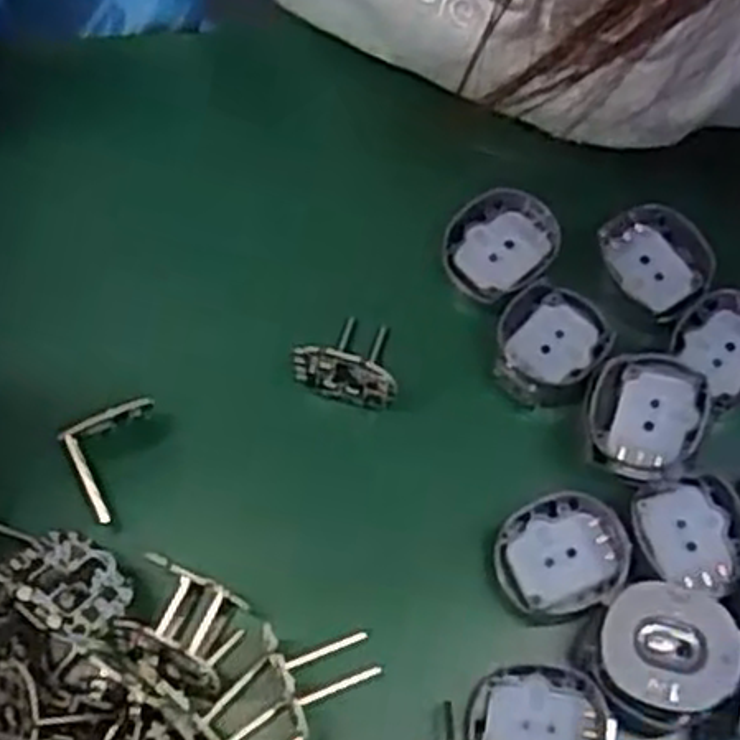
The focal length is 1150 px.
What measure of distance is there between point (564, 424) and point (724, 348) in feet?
0.14

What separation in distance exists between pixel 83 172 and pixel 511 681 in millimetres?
191

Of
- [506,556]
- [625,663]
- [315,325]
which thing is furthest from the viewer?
[315,325]

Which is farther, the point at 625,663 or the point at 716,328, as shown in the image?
the point at 716,328

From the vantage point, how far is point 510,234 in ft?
0.92

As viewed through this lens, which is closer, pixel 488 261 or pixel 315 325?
pixel 488 261

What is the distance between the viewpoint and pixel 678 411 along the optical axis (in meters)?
0.25

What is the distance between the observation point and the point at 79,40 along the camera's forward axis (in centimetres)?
33.1

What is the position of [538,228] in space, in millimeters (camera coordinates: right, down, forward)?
(41, -35, 281)

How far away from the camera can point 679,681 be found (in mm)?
229

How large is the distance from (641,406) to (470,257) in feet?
0.19

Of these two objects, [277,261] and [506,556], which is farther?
[277,261]

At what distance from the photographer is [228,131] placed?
1.095 ft

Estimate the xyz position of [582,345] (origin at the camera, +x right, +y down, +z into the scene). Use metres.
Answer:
(0.050, -0.006, 0.270)

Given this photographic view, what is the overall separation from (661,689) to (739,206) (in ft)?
0.42

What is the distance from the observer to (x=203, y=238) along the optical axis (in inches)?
13.22

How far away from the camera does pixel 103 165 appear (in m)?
0.34

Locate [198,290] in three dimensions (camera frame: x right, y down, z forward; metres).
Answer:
(-0.049, -0.023, 0.334)

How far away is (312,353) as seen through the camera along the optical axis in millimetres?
257

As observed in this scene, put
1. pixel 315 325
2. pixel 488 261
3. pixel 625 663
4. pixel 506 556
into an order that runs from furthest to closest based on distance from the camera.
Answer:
1. pixel 315 325
2. pixel 488 261
3. pixel 506 556
4. pixel 625 663

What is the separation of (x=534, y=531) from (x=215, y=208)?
0.467 feet

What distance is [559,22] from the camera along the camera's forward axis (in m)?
0.24

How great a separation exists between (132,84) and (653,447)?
0.18m
